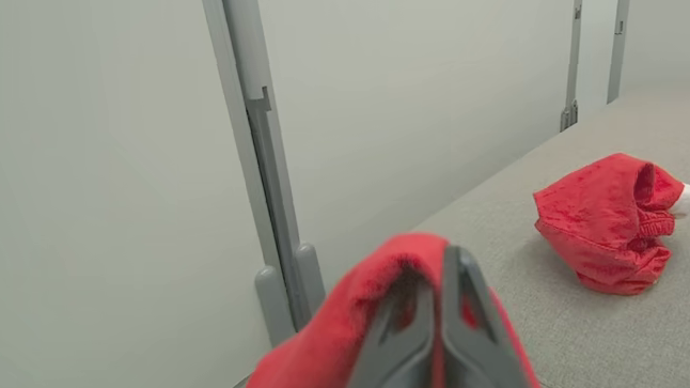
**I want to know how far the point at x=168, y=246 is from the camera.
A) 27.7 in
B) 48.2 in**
A)

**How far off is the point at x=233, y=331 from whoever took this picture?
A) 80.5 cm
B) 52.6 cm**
A)

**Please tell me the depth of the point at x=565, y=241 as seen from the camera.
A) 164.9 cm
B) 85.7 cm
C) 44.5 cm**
C)

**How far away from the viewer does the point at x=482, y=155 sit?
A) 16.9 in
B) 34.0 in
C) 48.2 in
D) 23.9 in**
C)

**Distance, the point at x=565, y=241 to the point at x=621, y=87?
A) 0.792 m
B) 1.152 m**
B)

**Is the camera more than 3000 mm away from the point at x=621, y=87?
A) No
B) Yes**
A)

